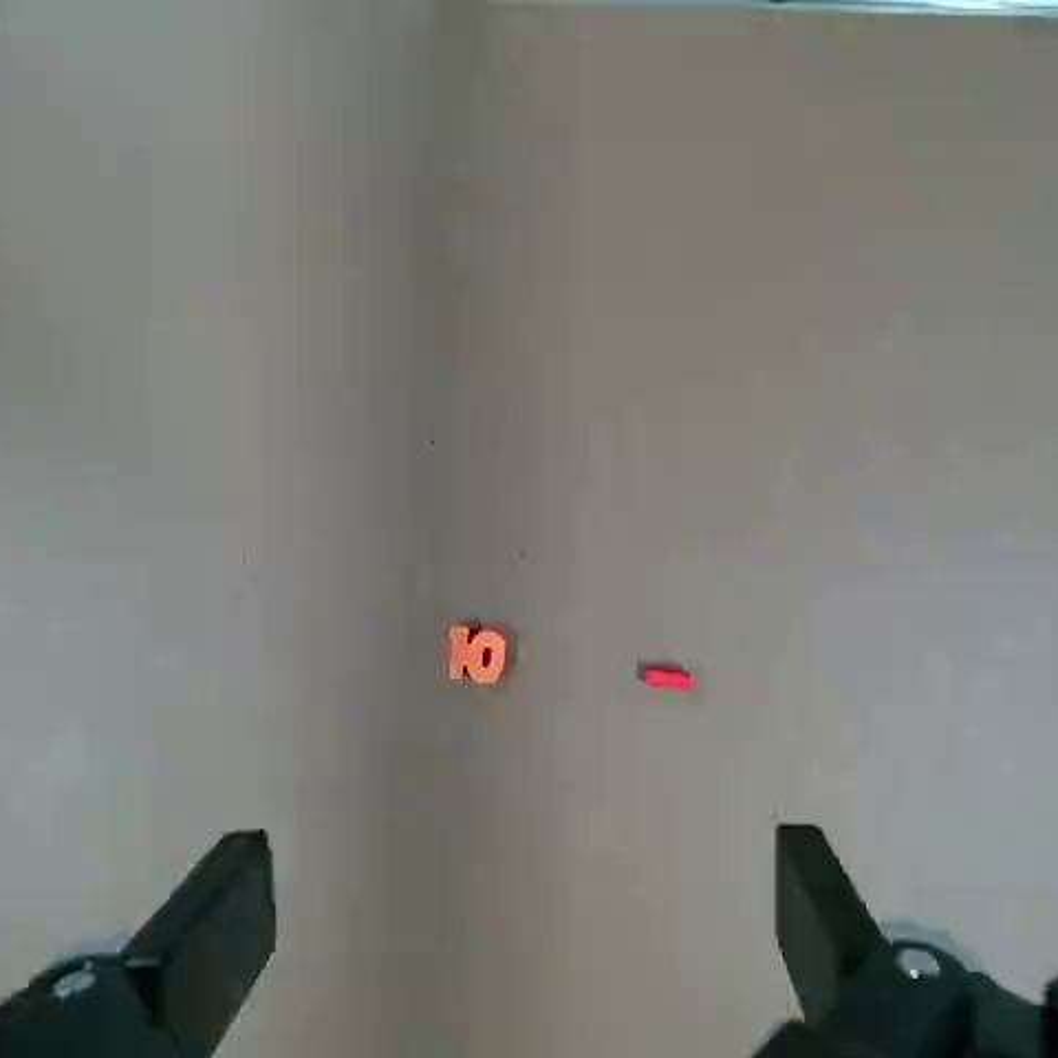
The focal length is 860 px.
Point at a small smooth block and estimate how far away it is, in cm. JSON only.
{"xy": [474, 649], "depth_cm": 59.7}
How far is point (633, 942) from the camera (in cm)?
61.6
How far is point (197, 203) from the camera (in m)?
0.584
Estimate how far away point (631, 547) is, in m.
0.600
